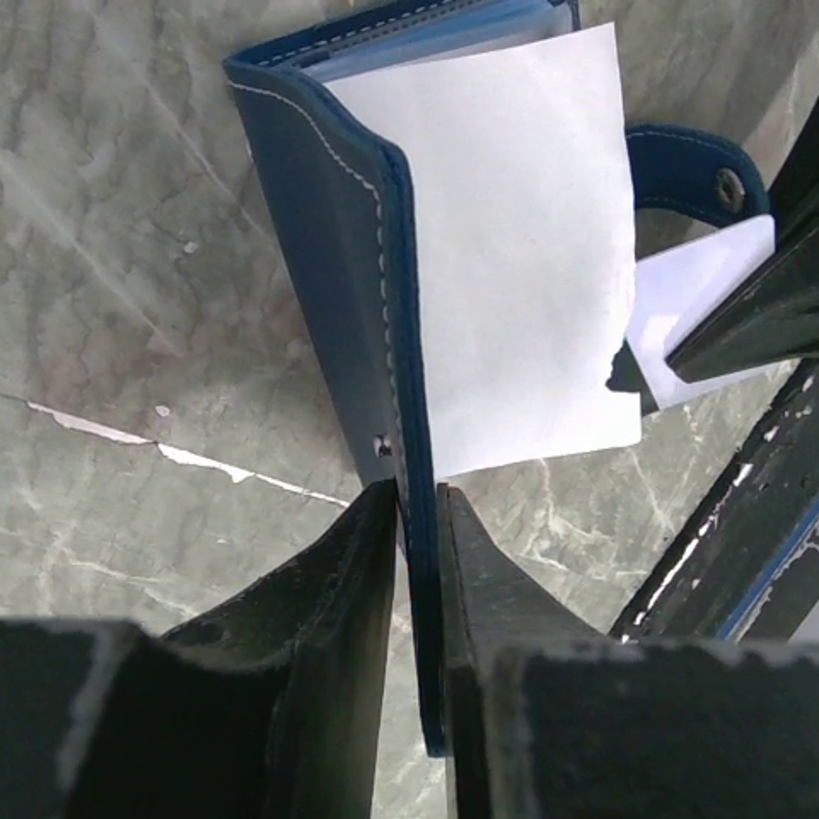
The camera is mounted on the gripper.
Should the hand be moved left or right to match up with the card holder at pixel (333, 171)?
Left

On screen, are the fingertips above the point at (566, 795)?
Yes

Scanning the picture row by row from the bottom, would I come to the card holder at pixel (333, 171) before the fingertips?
No

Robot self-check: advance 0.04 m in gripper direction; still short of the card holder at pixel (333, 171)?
No

